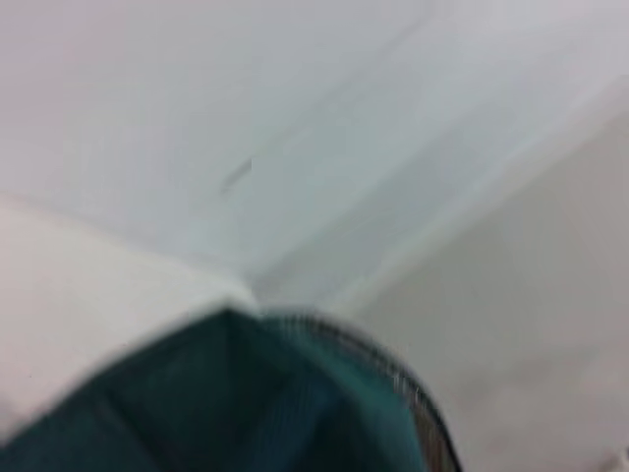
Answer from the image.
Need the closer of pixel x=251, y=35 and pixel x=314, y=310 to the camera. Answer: pixel x=251, y=35
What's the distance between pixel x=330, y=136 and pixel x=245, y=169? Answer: 10.9cm
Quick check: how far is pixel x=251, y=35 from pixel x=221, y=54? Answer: 2.7cm
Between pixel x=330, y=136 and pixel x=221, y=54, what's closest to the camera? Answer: pixel x=221, y=54
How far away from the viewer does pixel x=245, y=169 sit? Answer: 64.1cm
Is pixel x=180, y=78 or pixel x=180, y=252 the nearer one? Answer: pixel x=180, y=78
